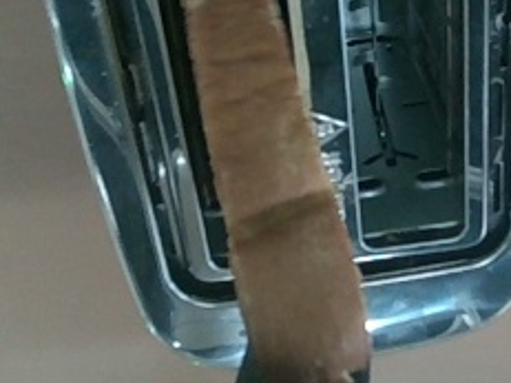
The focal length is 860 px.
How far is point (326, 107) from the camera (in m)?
0.266
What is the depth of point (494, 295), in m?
0.313
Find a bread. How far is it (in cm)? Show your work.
Location: (266, 136)
Opposite edges: (212, 165), (317, 137)
Size in pixels = √((317 − 212)² + (165 − 137)²) = 109 px
Physical size ≈ 2.0 cm
Distance = focal length × physical size ÷ size in pixels = 860 × 2.0 ÷ 109 = 15.8 cm
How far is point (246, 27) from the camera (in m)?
0.182
